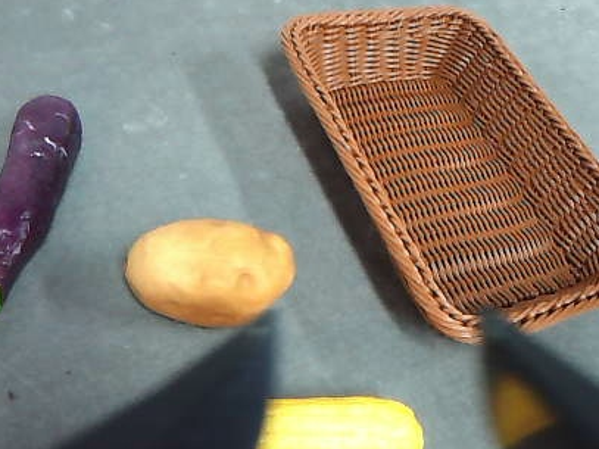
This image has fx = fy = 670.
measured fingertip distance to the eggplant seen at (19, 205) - 0.320m.
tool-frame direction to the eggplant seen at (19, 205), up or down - Down.
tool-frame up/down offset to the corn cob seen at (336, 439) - 0.162m down.
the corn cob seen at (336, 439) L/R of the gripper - Left.
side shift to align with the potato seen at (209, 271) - 0.091m to the left.
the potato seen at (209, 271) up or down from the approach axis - Down.
